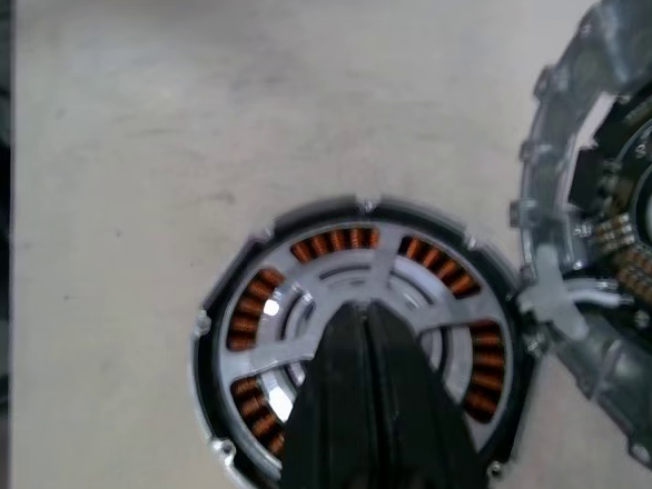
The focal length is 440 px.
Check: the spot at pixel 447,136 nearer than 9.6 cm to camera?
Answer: No.
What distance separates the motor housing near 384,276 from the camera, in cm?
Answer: Roughly 11.5 cm.
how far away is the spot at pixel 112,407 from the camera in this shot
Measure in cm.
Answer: Roughly 13.8 cm.
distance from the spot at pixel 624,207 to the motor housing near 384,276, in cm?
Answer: Roughly 5.9 cm.
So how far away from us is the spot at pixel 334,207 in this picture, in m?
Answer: Roughly 0.130 m.
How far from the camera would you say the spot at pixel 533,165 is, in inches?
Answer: Roughly 4.8 in.
